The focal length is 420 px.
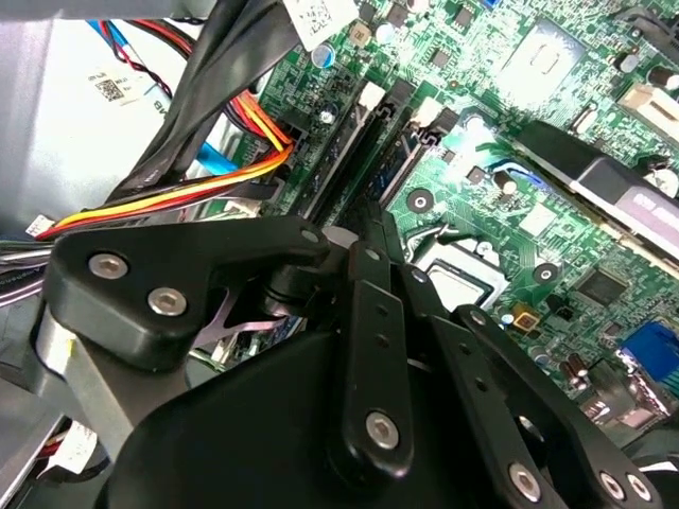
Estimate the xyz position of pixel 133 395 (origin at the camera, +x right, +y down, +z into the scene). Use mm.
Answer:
(-33, 23, 67)

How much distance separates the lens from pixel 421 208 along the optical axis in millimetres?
188

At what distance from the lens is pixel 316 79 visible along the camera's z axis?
0.531 ft

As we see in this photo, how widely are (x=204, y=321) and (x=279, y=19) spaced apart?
0.220 ft

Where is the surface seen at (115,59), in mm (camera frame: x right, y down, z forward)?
(-66, -56, 123)

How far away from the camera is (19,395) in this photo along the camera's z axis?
154 mm

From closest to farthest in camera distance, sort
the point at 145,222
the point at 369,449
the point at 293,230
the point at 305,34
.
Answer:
the point at 369,449, the point at 305,34, the point at 293,230, the point at 145,222

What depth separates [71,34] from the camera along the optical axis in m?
0.17

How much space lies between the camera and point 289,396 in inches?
2.81

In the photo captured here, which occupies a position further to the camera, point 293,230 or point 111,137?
point 111,137

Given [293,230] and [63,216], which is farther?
[63,216]

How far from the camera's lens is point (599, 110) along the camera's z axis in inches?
6.51

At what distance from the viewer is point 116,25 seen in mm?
118

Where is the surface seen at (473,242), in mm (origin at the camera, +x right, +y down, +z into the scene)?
(63, -4, 194)

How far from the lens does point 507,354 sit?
111 mm

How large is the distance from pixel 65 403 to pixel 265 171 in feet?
0.29

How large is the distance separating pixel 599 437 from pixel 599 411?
0.601 feet

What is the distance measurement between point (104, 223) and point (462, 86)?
13.9cm

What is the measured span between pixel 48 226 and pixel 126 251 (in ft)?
0.55

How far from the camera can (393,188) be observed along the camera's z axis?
6.94 inches

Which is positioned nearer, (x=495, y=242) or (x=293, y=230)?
(x=293, y=230)

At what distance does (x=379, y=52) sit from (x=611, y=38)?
86 millimetres

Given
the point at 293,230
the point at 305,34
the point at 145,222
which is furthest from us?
the point at 145,222
